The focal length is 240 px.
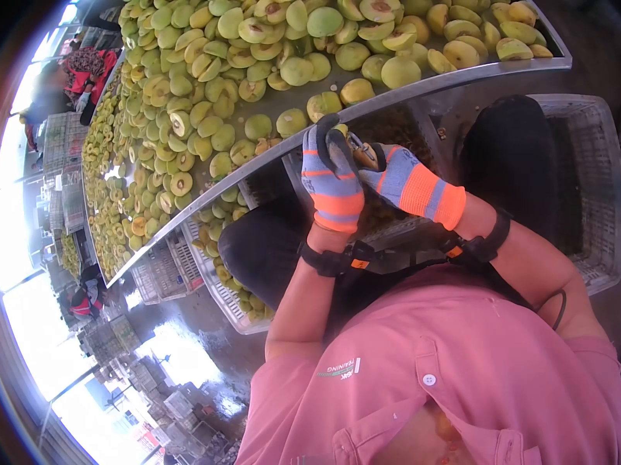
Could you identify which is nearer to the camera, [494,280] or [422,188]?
[422,188]

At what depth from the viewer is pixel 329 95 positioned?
34.5 centimetres

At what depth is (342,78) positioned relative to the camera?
1.153 feet

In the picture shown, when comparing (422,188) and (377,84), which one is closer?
(422,188)

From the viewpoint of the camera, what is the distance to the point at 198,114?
0.42 meters

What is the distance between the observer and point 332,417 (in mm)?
164

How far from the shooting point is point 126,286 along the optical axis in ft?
7.70

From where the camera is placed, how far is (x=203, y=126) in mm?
447

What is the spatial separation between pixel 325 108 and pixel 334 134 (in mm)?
134

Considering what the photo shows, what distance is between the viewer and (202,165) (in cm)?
54.9

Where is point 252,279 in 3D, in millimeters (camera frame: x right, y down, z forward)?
(-101, 80, 396)

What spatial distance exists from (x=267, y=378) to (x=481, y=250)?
31.5 centimetres

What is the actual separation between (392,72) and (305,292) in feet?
1.16

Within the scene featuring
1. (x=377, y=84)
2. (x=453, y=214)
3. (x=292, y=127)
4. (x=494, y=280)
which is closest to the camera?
(x=453, y=214)

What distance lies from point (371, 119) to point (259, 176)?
0.38m

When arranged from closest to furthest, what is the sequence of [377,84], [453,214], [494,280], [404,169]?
[453,214]
[404,169]
[494,280]
[377,84]

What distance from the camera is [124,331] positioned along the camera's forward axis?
264.9 centimetres

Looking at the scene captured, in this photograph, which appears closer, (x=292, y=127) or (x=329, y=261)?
(x=329, y=261)

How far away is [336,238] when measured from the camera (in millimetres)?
314

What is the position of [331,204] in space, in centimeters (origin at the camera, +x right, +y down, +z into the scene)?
(2.6, -3.6, 29.7)

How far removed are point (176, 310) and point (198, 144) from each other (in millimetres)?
1695

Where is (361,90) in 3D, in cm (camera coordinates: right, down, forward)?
(7.2, -22.4, 31.8)

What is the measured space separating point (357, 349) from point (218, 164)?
1.462ft
